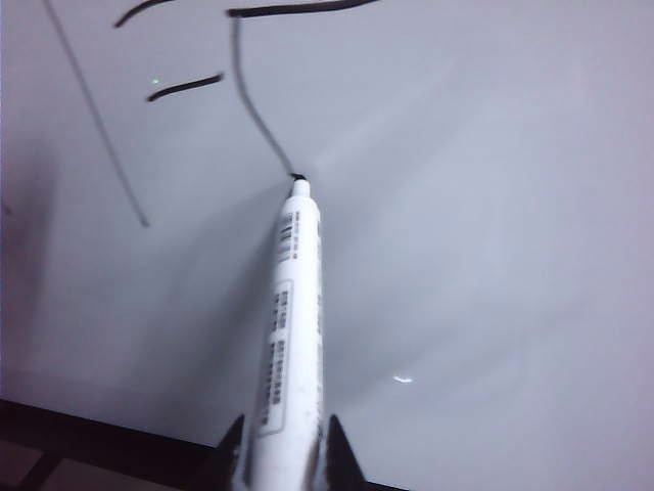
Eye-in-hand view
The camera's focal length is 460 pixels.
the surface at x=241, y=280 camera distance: 24.1 centimeters.
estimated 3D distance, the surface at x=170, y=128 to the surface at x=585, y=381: 21.1 centimeters.
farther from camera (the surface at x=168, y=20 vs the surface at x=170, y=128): The surface at x=170, y=128.
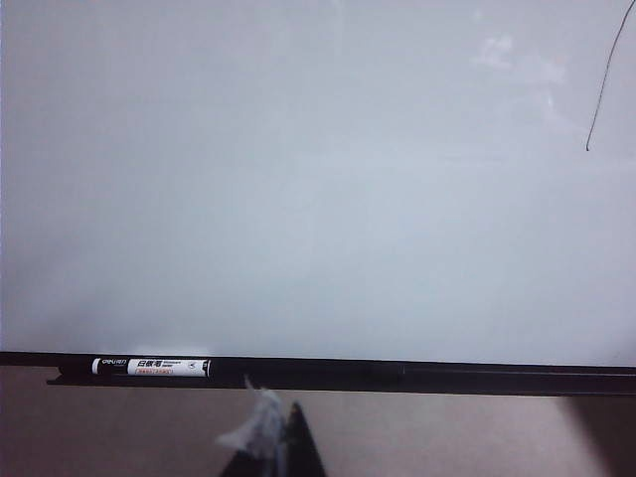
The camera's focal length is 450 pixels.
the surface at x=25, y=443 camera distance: 41.1 centimeters.
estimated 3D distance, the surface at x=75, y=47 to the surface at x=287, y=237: 22.0 centimeters.
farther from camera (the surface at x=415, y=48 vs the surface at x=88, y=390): The surface at x=88, y=390.
